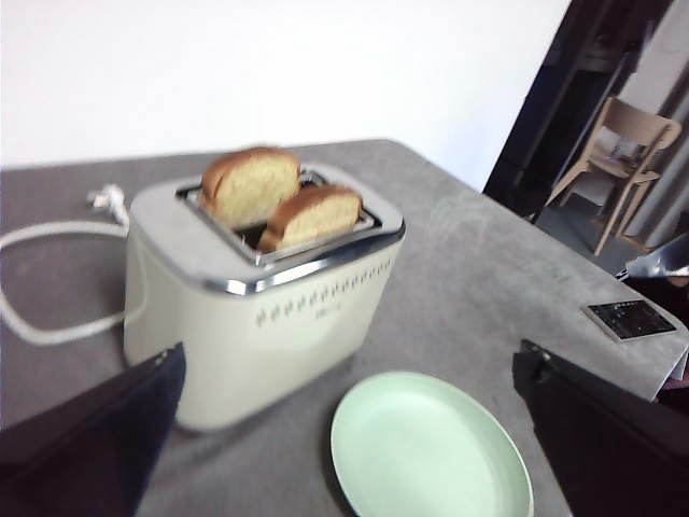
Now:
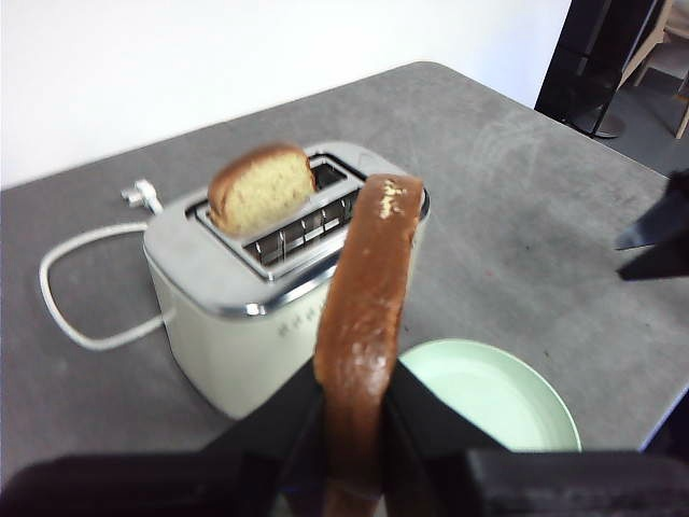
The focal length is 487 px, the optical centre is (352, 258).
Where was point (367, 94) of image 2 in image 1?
[337, 156]
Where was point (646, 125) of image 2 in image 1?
[569, 240]
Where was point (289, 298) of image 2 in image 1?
[272, 282]
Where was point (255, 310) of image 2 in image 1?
[237, 289]
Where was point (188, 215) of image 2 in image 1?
[179, 197]
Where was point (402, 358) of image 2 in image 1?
[359, 383]
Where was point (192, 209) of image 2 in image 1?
[183, 192]
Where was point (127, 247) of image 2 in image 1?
[84, 248]
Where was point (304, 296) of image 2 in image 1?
[286, 284]
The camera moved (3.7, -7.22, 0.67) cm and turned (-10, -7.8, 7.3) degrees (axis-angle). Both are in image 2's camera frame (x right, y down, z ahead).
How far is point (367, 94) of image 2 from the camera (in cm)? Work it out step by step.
Same point in image 1: (337, 156)
Lens distortion: small
With the camera's turn undone = (337, 156) rotated by (10, 7.8, -7.3) degrees = (385, 61)
Shift in y = 61 - 94 = -33 px
Pixels from centre = 61 - 258 = -197 px
Depth = (focal length * move down - pixels from centre * move ahead) / shift = (487 * (-7.22) - (-197) * 0.67) / (-33) = (-3516.14 - (-131.99)) / (-33) = -3384.15 / (-33) = 102.5 cm
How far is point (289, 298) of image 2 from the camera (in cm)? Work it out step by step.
Same point in image 1: (272, 282)
Lens distortion: small
With the camera's turn undone = (272, 282) rotated by (10, 7.8, -7.3) degrees = (337, 203)
Shift in y = 203 - 298 = -95 px
Pixels from centre = 203 - 258 = -55 px
Depth = (focal length * move down - pixels from centre * move ahead) / shift = (487 * (-7.22) - (-55) * 0.67) / (-95) = (-3516.14 - (-36.85)) / (-95) = -3479.29 / (-95) = 36.6 cm
